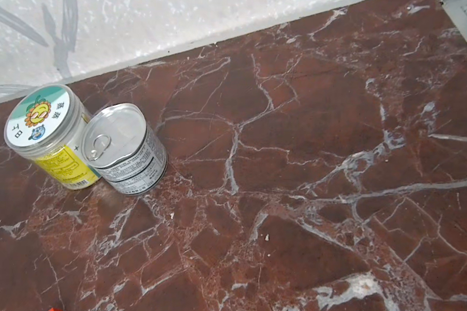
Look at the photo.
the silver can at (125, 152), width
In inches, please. 2.7
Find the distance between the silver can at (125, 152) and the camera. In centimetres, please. 31.2
